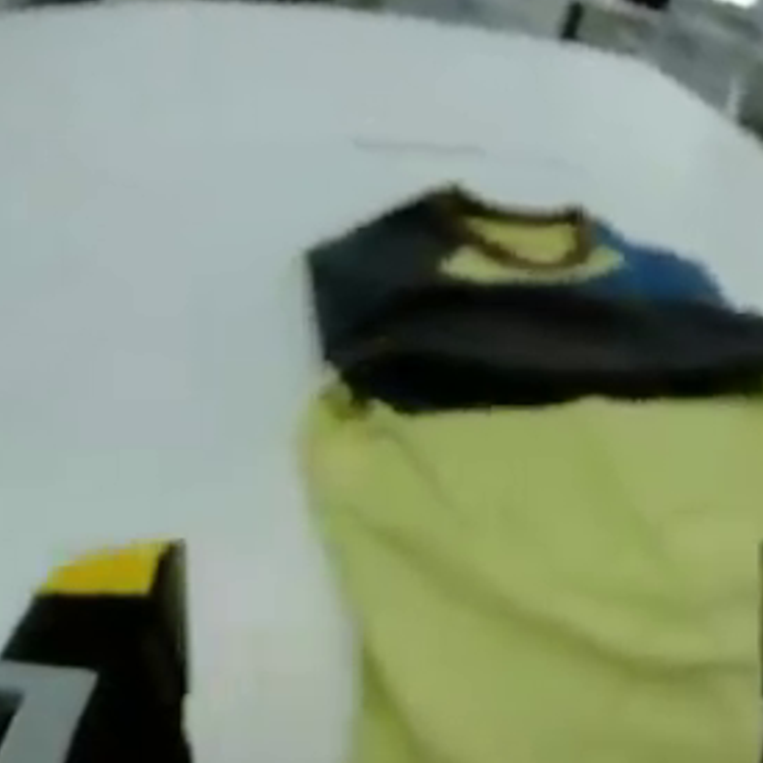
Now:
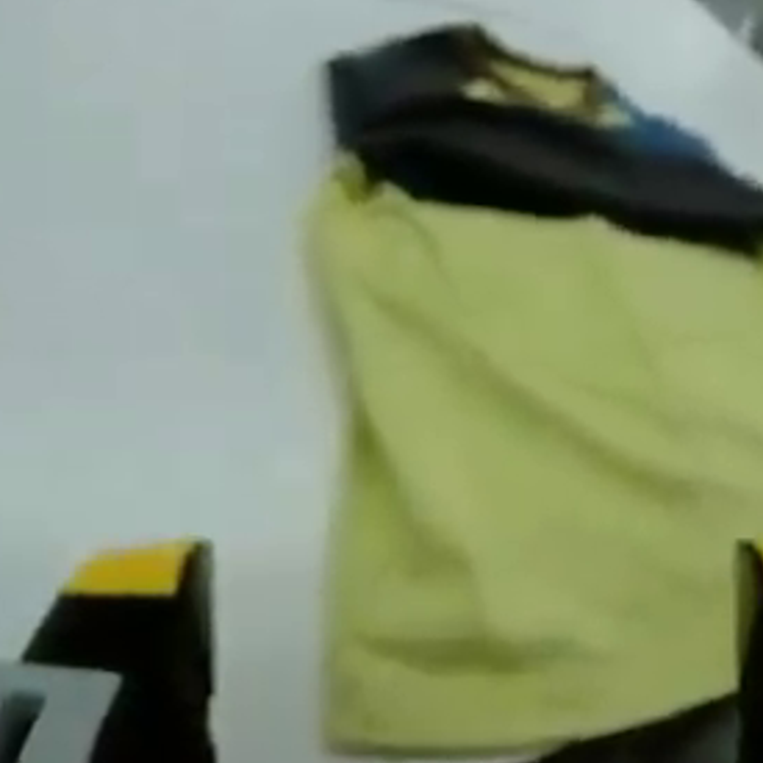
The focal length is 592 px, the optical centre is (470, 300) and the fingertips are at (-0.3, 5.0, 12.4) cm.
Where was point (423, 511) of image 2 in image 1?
[430, 737]
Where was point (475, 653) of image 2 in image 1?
out of view
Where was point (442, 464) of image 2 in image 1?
[446, 692]
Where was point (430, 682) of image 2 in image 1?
out of view
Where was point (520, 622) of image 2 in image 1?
out of view
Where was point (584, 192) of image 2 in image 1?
[576, 374]
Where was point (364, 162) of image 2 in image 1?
[351, 381]
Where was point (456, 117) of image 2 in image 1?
[439, 310]
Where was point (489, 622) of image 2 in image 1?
out of view
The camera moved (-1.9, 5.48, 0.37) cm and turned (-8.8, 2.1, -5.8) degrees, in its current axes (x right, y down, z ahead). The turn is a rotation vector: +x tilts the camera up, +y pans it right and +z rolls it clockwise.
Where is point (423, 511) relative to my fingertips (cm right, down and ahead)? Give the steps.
Same point in image 1: (430, 737)
Lens distortion: too large to triangulate
Depth by eye: about 17.5 cm
Right of the camera: about -1.5 cm
Down from the camera: about 6.6 cm
From the fingertips = (right, down, depth) - fingertips = (-1.5, 6.6, 17.5) - (-0.3, 5.0, 12.4) = (-1.2, 1.6, 5.1) cm
Is that point where the fingertips would close? no
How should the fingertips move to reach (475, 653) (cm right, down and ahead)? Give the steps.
Same point in image 1: out of view, so can't triangulate
Depth by eye: about 15.5 cm
Right of the camera: about 0.2 cm
Down from the camera: about 10.6 cm
From the fingertips = (right, down, depth) - fingertips = (0.2, 10.6, 15.5) - (-0.3, 5.0, 12.4) = (0.5, 5.6, 3.1) cm
Is that point where the fingertips would close? no
